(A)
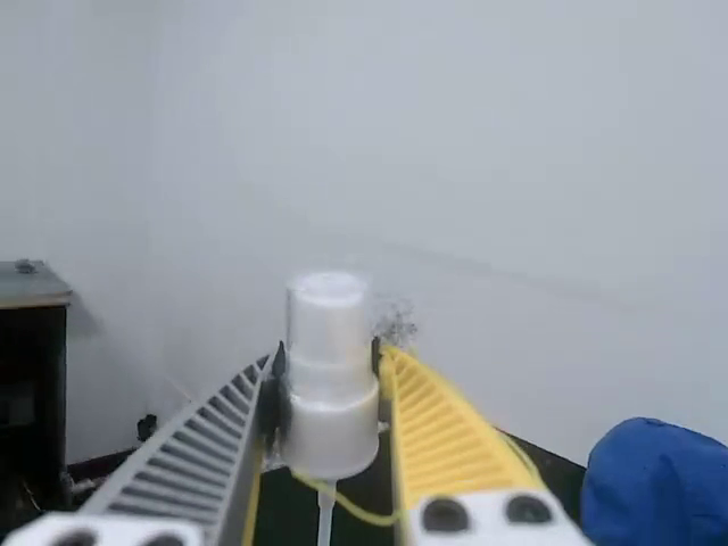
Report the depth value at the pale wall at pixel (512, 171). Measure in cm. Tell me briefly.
57.4 cm from the camera.
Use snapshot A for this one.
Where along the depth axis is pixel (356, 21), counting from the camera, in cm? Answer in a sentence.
Its depth is about 71.7 cm.
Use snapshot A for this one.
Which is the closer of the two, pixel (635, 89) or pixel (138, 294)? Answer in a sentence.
That's pixel (635, 89).
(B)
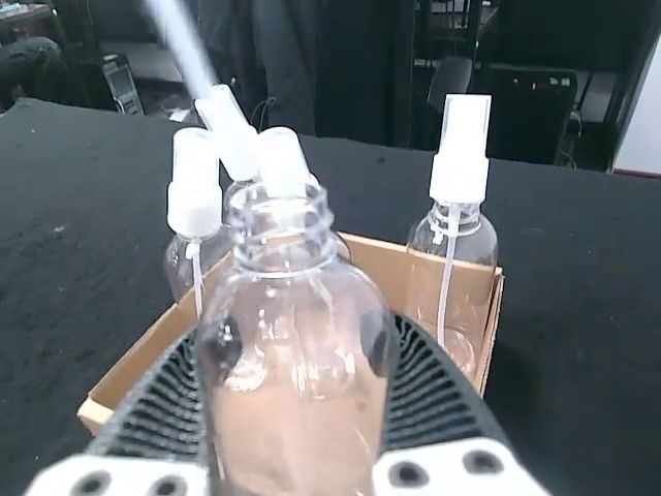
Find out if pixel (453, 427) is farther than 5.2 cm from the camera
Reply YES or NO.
YES.
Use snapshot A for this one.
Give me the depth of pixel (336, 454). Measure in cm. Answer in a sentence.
That's 12.1 cm.
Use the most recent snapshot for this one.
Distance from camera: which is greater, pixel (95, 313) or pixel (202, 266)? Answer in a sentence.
Pixel (95, 313), it's more distant.
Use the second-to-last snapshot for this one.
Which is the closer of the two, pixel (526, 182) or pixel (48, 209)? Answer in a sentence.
Pixel (526, 182) is closest.
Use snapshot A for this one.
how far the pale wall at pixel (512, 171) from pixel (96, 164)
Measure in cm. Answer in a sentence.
That's roughly 91.0 cm.
